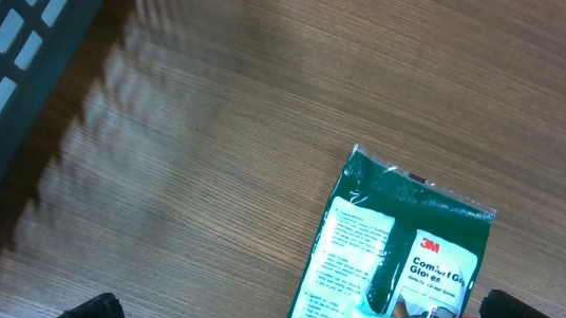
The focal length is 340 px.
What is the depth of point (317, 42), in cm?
31.1
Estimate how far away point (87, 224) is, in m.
0.27
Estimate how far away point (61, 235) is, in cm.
26.3
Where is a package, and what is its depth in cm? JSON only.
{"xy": [399, 247], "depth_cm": 26.9}
